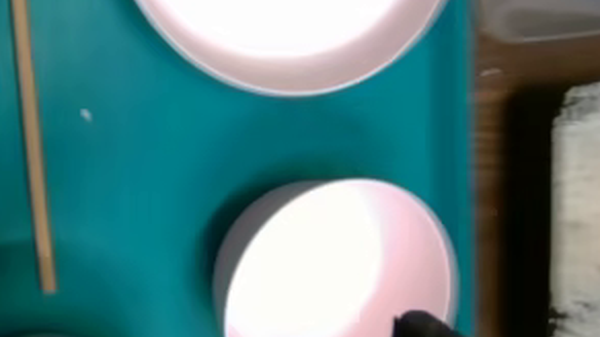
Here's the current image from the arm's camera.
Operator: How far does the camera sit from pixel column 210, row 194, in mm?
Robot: 334 millimeters
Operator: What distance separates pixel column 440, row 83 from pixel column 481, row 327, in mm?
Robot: 152 millimeters
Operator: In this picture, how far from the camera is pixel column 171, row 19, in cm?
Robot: 29.2 centimeters
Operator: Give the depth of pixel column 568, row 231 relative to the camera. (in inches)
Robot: 17.5 inches
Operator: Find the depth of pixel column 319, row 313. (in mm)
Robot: 366 millimeters
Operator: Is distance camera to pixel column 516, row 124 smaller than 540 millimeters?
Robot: yes
